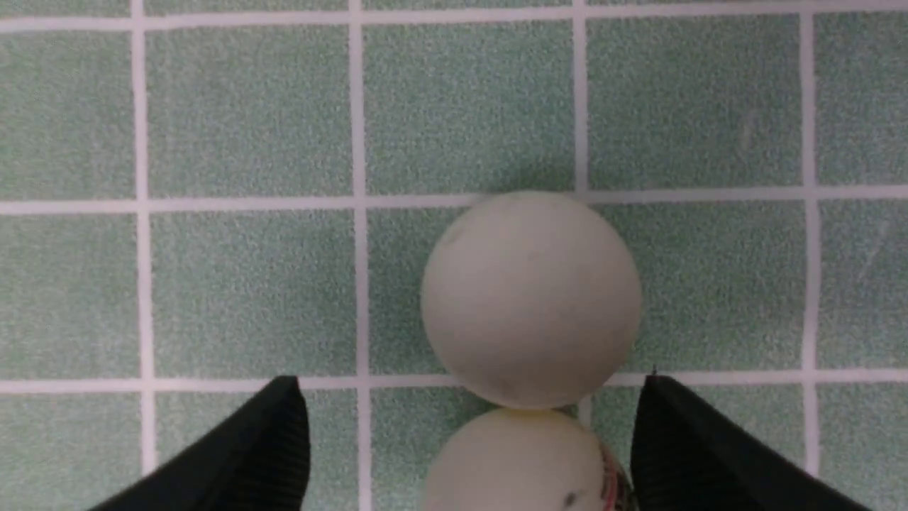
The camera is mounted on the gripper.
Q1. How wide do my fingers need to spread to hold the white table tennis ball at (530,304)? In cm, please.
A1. 3.8cm

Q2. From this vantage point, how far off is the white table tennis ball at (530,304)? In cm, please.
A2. 10.5cm

